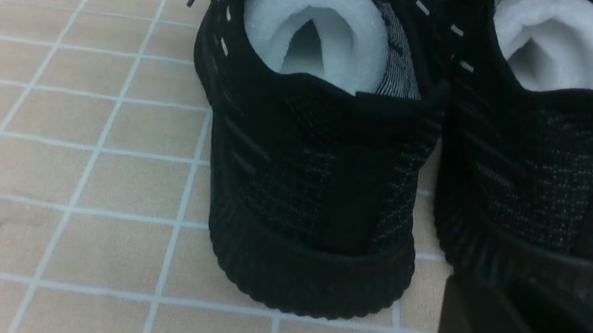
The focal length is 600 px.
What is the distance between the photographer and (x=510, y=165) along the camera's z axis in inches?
9.15

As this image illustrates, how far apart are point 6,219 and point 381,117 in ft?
0.55

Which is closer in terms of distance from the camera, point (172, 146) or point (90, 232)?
point (90, 232)

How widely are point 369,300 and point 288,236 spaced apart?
0.140ft

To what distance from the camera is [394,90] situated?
26.3cm

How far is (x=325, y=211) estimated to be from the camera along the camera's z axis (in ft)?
0.69

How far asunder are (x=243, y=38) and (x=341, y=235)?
82mm

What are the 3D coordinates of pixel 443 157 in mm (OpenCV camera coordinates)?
(71, -4, 294)

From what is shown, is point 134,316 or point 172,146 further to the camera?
point 172,146

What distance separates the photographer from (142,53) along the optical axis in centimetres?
34.6

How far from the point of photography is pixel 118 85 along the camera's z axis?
0.32 m

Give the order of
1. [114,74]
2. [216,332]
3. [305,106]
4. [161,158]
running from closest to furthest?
[305,106], [216,332], [161,158], [114,74]

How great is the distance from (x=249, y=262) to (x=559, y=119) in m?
0.12

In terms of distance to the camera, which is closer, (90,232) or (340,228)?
(340,228)

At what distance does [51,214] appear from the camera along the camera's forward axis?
10.10 inches

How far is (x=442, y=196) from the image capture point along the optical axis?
28.1cm

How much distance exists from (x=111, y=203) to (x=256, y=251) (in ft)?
0.27

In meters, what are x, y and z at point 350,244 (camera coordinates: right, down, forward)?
(0.019, 0.028, 0.214)

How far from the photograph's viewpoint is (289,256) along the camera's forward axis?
0.712 feet

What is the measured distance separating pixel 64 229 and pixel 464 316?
195mm

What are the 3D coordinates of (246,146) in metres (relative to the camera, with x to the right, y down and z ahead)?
(-0.019, -0.008, 0.227)

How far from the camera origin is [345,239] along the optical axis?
8.38 inches

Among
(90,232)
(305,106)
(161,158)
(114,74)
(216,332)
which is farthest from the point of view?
(114,74)
